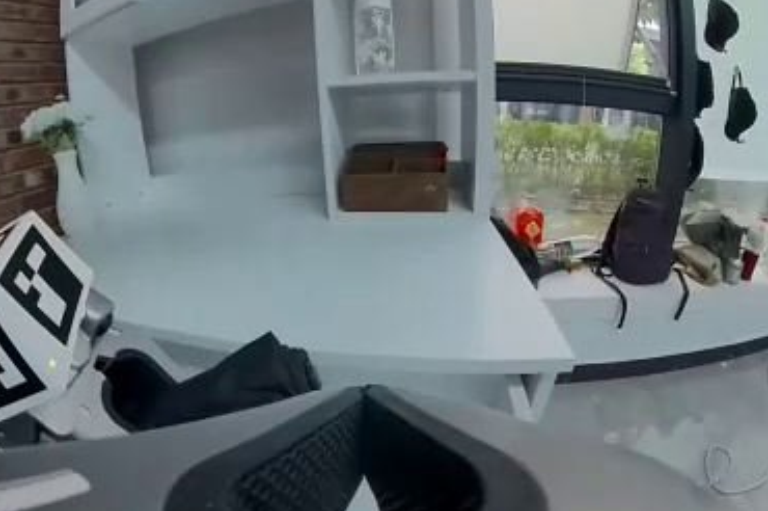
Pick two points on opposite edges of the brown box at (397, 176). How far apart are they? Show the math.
Actual size ≈ 19.3 cm
Edge pixels: (339, 176), (447, 176)
Size in pixels = 447 - 339 = 108 px
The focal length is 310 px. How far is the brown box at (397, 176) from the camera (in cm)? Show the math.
Distance from the camera = focal length × actual size / size in pixels = 310 × 19.3 / 108 = 55.4 cm
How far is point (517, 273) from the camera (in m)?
0.36
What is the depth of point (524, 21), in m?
1.00
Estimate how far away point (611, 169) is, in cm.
117.2
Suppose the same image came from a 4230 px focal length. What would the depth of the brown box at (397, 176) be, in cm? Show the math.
Distance from the camera = focal length × actual size / size in pixels = 4230 × 19.3 / 108 = 755.9 cm
